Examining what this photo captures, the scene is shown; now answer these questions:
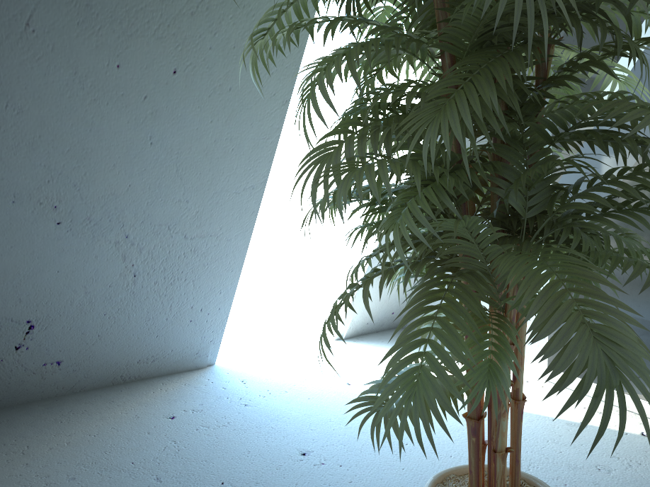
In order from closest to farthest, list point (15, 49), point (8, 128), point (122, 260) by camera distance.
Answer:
1. point (15, 49)
2. point (8, 128)
3. point (122, 260)

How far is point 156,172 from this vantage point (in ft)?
6.76

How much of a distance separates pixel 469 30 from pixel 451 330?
507mm

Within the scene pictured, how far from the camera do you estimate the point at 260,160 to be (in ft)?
7.28

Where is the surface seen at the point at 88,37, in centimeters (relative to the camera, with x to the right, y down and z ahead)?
(-63, -55, 165)

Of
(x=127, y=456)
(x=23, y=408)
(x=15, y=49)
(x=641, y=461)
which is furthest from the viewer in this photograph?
(x=23, y=408)

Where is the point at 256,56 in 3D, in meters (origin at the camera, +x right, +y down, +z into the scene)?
(-0.15, -0.41, 1.36)

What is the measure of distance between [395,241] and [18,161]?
127 cm

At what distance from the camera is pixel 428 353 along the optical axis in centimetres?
104

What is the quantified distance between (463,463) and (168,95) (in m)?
1.46

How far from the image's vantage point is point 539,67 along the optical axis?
3.87ft

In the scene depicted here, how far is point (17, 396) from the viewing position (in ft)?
8.32

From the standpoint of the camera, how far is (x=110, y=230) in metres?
2.15

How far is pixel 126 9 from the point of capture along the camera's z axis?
1.65m

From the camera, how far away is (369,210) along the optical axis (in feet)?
4.49

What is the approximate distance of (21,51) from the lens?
5.27 feet

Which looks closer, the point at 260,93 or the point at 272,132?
the point at 260,93

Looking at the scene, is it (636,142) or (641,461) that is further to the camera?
(641,461)

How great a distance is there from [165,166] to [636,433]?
184 cm

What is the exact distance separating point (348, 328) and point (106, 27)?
80.9 inches

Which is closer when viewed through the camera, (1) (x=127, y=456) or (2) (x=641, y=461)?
(2) (x=641, y=461)

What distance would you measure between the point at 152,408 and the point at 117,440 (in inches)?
11.0

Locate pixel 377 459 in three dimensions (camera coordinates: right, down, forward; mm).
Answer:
(171, 697, 2037)
